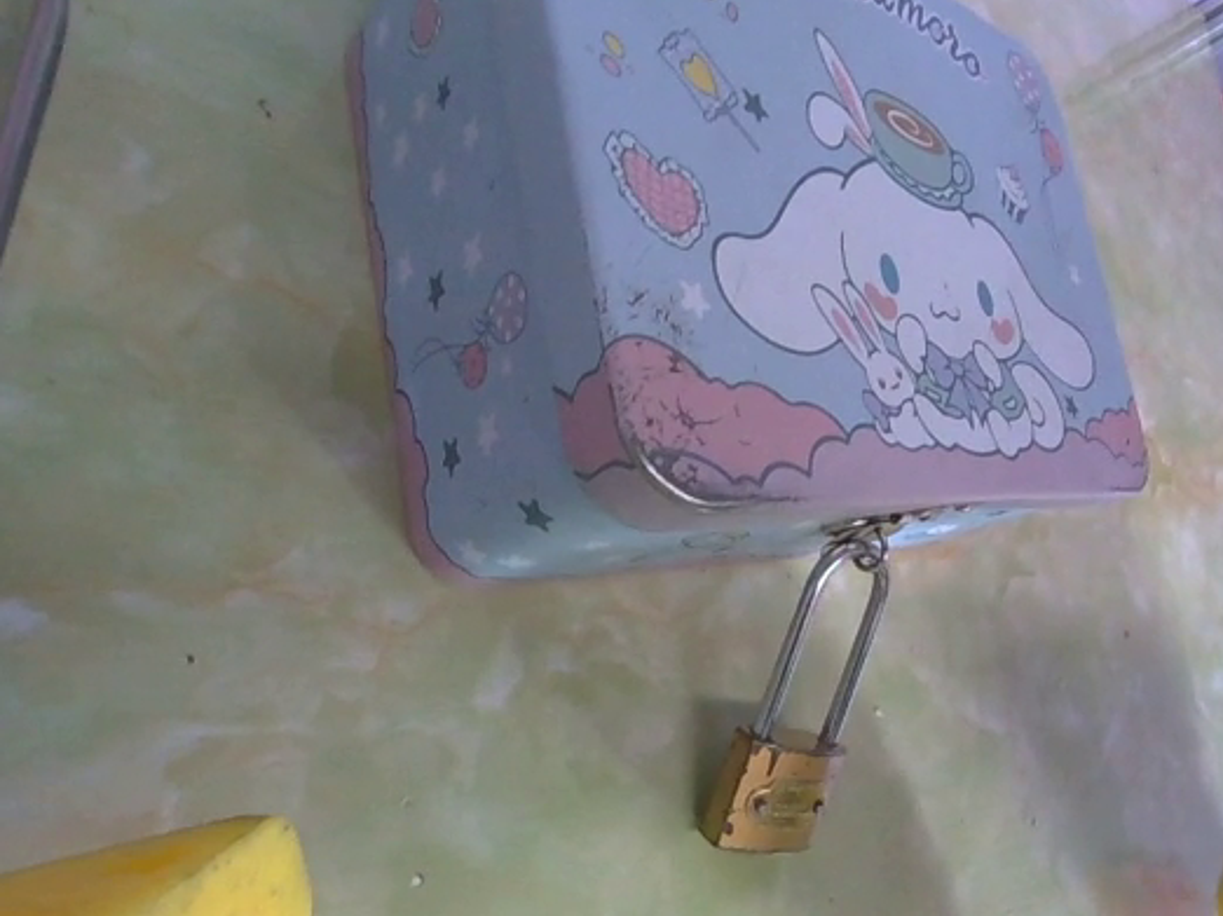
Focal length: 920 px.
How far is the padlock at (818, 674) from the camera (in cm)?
20.3
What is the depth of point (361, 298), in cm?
18.3
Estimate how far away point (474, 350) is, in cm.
15.6
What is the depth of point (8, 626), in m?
0.133
